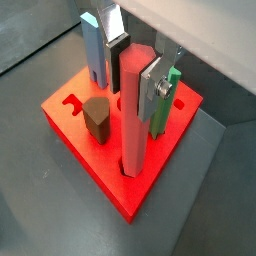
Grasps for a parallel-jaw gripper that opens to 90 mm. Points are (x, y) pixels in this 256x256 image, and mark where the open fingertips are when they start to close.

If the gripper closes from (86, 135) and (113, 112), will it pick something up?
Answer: Yes

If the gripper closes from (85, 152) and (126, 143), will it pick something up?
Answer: No

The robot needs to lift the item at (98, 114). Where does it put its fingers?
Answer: [[79, 127], [117, 118]]

